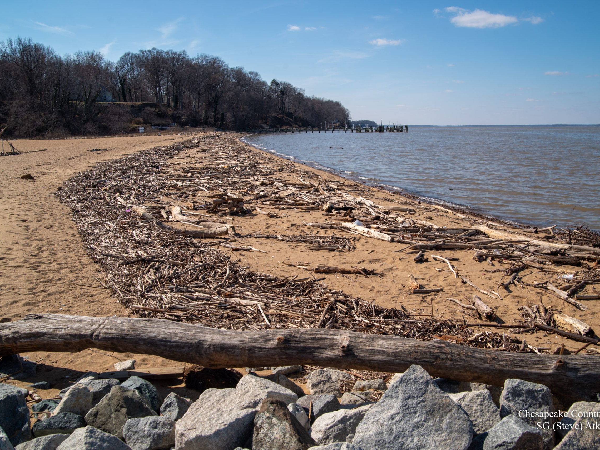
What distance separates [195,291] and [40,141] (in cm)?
4038

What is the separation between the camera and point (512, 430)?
218 cm

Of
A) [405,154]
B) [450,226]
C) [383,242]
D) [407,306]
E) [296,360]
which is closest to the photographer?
[296,360]

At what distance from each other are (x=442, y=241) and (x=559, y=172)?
1954 cm

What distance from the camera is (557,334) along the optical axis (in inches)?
172

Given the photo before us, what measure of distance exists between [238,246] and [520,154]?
36.5 m

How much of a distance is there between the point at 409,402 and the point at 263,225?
23.0 ft

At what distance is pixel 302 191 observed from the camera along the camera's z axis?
12560 millimetres

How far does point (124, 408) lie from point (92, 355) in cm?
156

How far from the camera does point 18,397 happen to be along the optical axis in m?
2.63

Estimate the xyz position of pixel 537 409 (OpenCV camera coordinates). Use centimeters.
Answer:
(173, 134, 246)

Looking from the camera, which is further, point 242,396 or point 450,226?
point 450,226

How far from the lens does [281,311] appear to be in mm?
4591

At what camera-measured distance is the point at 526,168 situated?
2338 cm

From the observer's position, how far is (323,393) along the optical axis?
303cm

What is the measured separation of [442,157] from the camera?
3338 centimetres

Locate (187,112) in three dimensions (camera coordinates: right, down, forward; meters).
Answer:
(-24.30, -24.35, 76.28)

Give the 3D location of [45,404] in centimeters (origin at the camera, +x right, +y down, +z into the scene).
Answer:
(-206, 146, 291)

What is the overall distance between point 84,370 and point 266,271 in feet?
9.98

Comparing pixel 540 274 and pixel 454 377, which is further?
pixel 540 274

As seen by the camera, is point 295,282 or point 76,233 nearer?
point 295,282

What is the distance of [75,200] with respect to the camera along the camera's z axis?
35.1 feet

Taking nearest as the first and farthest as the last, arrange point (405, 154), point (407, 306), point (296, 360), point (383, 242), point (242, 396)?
point (242, 396) → point (296, 360) → point (407, 306) → point (383, 242) → point (405, 154)
